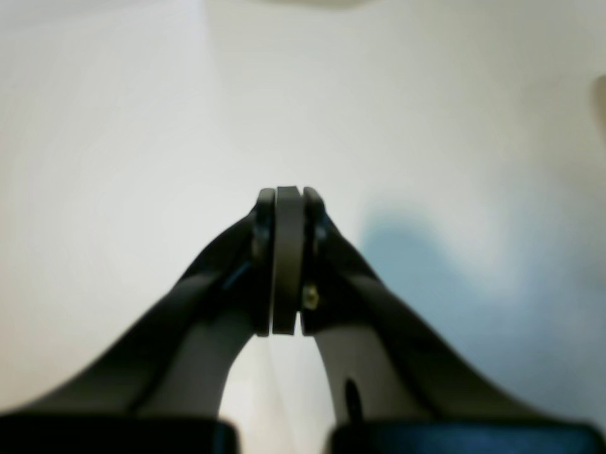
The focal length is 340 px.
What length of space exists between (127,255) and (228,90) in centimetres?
14.5

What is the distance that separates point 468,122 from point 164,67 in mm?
244

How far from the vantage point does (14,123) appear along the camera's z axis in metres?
0.301

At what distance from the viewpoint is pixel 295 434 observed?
6.81 inches

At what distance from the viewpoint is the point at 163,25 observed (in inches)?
12.24

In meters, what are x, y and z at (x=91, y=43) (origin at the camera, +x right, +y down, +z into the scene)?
(-0.203, -0.176, 0.321)

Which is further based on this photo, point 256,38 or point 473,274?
point 256,38

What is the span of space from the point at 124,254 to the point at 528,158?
260 millimetres

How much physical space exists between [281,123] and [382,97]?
0.233 ft

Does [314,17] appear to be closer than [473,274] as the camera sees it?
No

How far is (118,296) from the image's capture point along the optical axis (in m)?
0.219

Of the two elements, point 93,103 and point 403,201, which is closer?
point 403,201

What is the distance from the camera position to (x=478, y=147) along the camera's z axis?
0.687 feet

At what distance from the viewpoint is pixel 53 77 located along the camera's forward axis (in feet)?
1.031

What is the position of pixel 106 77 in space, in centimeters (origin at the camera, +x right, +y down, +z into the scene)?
(-17.6, -13.3, 29.9)

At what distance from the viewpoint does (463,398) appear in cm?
5.1

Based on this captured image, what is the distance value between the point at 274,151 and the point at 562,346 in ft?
0.634

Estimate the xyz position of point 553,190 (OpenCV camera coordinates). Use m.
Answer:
(0.137, -0.020, 0.193)

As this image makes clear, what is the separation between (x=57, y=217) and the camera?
252mm

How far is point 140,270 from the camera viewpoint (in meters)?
0.223

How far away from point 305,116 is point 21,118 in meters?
0.266
